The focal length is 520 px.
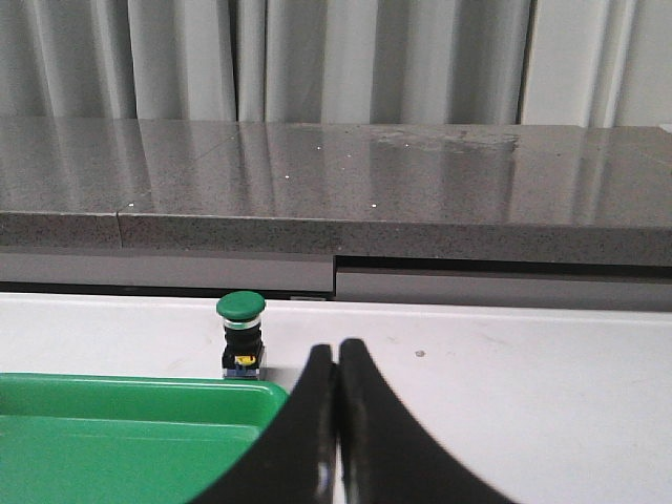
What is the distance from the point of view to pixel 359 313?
54.1 cm

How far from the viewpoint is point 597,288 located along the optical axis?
544mm

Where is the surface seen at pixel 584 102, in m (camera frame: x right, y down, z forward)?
(0.506, -0.277, 1.049)

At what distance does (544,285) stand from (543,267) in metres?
0.019

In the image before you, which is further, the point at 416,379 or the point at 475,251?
the point at 475,251

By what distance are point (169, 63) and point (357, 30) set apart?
40.9 cm

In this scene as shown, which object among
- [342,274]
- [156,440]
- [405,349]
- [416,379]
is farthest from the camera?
[342,274]

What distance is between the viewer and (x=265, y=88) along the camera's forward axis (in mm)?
1104

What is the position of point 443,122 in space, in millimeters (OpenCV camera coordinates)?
(234, -248, 1095)

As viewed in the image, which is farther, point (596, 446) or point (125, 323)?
point (125, 323)

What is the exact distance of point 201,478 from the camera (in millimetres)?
342

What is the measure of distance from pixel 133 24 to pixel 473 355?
966mm

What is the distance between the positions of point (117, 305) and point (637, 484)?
1.616 feet

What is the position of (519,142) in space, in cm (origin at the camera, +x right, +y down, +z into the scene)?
(32.4, -16.9, 90.2)

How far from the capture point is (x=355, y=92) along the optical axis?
43.36 inches

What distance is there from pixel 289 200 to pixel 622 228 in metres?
0.341

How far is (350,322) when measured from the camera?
0.523 metres

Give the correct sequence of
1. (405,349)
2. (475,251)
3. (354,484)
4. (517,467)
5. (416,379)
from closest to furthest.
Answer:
(354,484) < (517,467) < (416,379) < (405,349) < (475,251)

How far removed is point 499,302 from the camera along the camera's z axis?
21.98 inches

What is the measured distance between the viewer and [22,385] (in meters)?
0.394

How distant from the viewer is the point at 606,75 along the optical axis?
1.027 metres

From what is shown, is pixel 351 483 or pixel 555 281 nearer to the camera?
pixel 351 483

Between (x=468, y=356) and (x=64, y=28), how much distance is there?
1.080 metres
